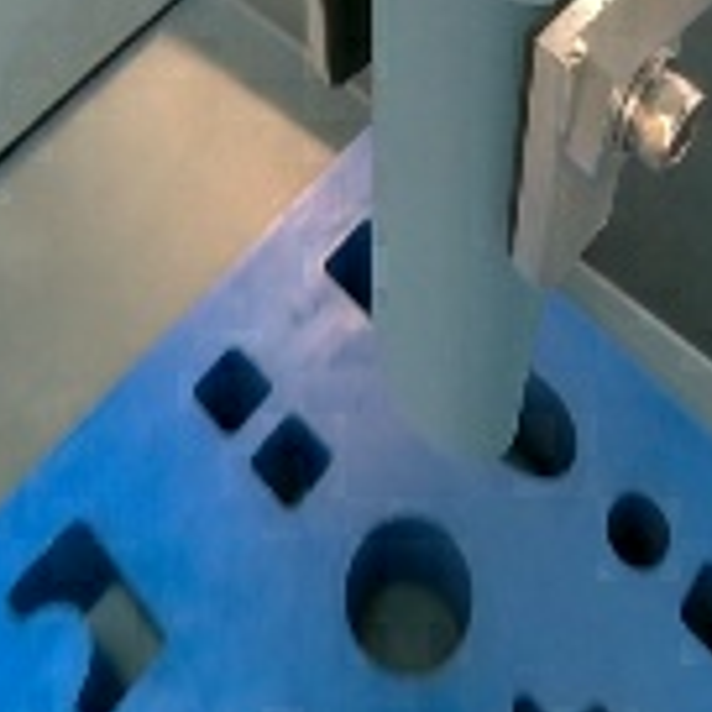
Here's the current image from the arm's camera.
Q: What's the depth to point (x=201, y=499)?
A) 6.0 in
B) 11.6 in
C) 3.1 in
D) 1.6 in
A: B) 11.6 in
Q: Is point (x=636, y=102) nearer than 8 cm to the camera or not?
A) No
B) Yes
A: A) No
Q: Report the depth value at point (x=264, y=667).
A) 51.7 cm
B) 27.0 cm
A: B) 27.0 cm
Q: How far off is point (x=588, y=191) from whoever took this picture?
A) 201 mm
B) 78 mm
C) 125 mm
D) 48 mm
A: C) 125 mm
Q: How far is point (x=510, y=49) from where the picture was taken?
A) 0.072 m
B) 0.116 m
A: B) 0.116 m
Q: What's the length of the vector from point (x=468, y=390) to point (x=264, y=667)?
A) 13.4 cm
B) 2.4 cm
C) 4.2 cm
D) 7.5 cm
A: A) 13.4 cm
